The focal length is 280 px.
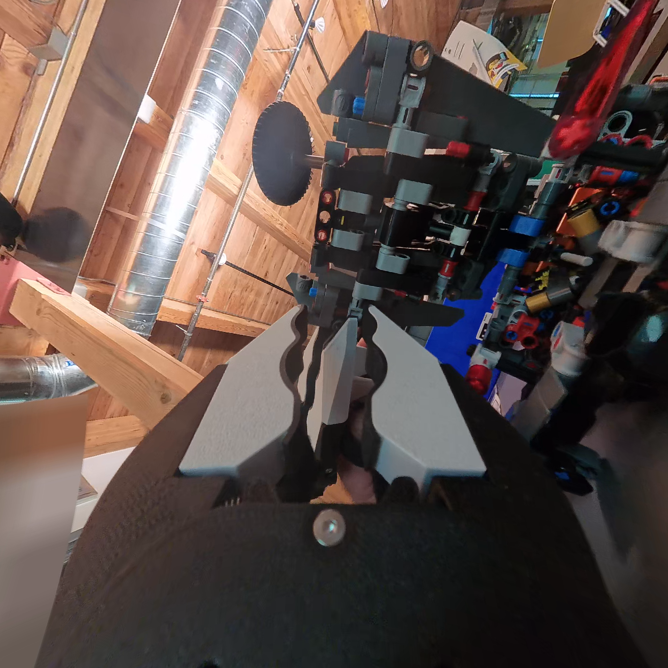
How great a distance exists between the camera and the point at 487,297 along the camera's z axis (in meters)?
0.392

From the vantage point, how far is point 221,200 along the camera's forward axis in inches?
109.94

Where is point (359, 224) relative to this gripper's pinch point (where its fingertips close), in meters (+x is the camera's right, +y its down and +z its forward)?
(0.011, -0.035, -0.025)

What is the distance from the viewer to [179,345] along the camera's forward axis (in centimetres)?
297.0

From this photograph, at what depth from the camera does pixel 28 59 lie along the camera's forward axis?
1.535 meters

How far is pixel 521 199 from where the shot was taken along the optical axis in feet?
0.410

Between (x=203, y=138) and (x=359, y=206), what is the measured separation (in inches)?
80.83

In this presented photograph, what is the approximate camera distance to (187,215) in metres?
1.747

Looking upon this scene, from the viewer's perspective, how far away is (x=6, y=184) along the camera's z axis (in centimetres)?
153.8

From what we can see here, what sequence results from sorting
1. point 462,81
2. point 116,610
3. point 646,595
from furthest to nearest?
1. point 462,81
2. point 646,595
3. point 116,610

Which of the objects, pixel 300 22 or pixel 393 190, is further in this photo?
pixel 300 22

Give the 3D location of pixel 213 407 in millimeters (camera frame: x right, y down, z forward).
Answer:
(-33, 20, 77)

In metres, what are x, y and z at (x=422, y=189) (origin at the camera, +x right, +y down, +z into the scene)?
(0.036, -0.059, 0.115)

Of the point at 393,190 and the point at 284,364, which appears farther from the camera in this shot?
the point at 393,190

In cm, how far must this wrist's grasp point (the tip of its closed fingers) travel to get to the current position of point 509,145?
10.0

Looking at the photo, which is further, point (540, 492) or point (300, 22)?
point (300, 22)

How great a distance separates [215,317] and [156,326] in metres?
0.534

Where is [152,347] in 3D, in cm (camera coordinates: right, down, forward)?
(-75.5, 5.6, 116.9)

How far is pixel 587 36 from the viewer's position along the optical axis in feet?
4.501

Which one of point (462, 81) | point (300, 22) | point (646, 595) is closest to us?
point (646, 595)

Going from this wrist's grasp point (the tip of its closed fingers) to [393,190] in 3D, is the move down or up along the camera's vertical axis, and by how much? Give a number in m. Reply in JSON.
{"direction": "up", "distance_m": 0.045}

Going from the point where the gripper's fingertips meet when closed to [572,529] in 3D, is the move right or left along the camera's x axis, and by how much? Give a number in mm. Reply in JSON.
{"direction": "right", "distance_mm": 45}

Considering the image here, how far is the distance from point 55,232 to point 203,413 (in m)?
1.787

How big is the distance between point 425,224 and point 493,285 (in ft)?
1.023

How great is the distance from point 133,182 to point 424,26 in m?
4.902

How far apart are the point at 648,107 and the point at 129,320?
209.7 cm

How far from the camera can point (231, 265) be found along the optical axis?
10.028 ft
